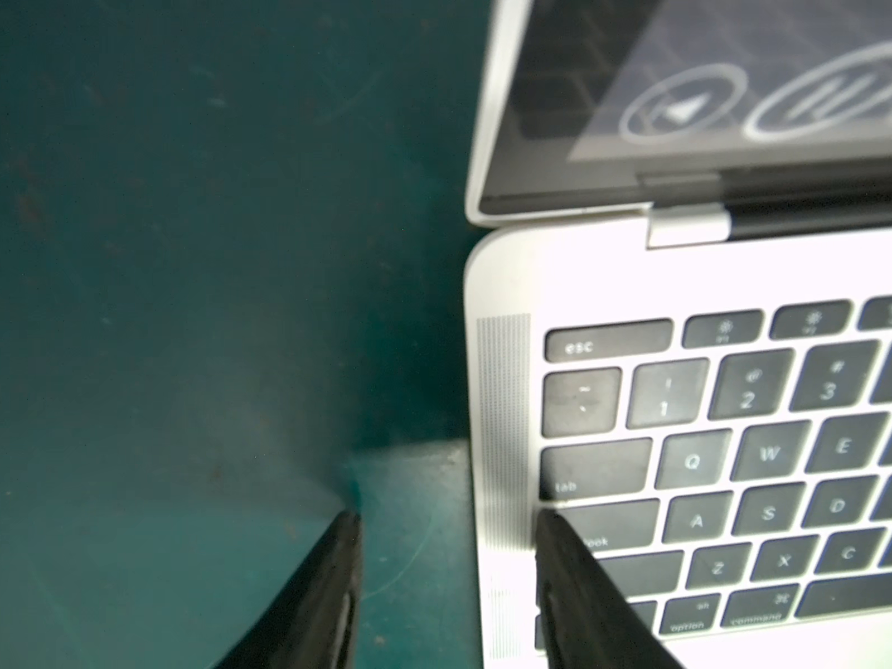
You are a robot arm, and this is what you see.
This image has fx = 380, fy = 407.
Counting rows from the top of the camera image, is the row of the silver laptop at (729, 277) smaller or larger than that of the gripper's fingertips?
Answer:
smaller
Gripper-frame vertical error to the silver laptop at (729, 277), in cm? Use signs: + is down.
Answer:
-6.2
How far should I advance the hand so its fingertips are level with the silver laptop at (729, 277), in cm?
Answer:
0.9
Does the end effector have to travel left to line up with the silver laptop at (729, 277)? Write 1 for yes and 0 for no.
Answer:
0
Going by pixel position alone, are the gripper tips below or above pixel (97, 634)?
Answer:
above
